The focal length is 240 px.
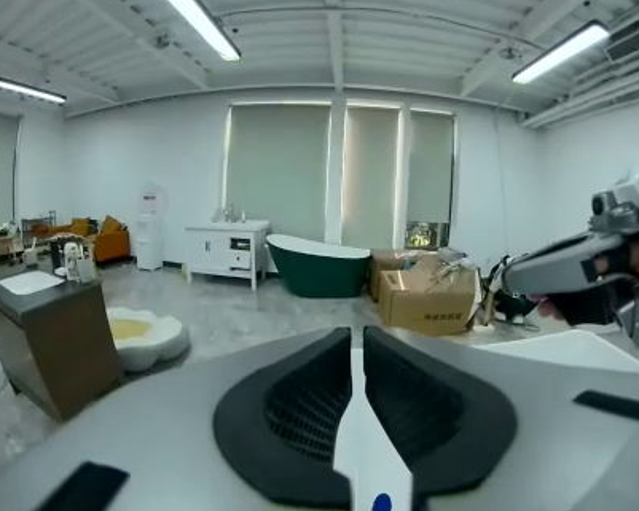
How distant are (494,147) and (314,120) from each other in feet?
9.880

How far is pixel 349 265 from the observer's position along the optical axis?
298.9 cm

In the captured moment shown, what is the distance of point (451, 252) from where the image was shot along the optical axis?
85.22 inches

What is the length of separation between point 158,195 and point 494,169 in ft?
18.488

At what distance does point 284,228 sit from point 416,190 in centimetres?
217.4

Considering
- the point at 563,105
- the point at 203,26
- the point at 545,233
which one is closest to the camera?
the point at 203,26

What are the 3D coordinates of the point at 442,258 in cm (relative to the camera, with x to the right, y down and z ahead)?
(122.0, 5.8, 221.5)

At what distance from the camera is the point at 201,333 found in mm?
2247

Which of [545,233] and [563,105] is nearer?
[563,105]

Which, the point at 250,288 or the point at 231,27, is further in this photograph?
the point at 250,288

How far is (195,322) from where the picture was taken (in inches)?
95.88

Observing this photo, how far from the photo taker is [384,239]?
365.4cm

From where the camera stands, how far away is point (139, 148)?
11.727 feet

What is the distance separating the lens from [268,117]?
11.252 feet

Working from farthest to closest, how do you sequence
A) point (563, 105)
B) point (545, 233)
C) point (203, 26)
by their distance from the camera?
1. point (545, 233)
2. point (563, 105)
3. point (203, 26)

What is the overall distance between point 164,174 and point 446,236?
15.911 ft

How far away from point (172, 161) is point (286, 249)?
2609mm

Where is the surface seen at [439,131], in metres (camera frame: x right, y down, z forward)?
(1.880, -1.969, 3.184)

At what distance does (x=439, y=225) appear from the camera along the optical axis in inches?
140.32

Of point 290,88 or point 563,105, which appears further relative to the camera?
point 290,88

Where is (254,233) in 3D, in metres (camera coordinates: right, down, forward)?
(-0.873, -0.285, 3.194)

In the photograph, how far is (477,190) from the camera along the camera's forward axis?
3238mm

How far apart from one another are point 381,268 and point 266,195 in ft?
6.926
